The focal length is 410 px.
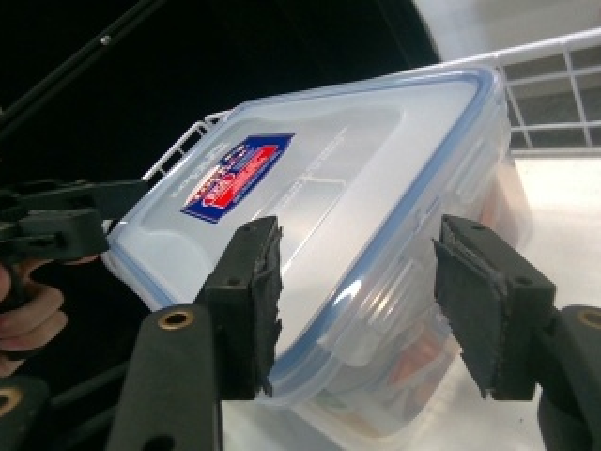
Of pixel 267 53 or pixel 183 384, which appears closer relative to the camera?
pixel 183 384

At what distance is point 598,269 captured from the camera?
323mm

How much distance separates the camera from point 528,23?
1.448m

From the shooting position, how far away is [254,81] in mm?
1379

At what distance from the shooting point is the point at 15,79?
3.265ft

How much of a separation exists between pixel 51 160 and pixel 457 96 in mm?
1122

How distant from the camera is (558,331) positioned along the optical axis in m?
0.063

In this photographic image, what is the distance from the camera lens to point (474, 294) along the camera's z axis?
0.260 feet

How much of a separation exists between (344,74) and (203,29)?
0.502m

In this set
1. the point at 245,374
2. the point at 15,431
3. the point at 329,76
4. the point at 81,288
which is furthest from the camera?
the point at 329,76

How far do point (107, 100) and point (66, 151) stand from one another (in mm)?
170

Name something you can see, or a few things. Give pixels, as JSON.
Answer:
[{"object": "label", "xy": [237, 179]}]

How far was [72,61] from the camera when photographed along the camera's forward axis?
3.412ft

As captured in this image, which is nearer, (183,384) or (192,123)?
(183,384)

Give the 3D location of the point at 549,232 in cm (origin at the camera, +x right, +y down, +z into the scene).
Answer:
(23.6, 0.6, 37.2)

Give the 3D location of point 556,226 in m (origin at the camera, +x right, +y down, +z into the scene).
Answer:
(0.243, 0.001, 0.372)

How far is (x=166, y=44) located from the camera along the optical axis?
3.858ft

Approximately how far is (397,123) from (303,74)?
1.310m
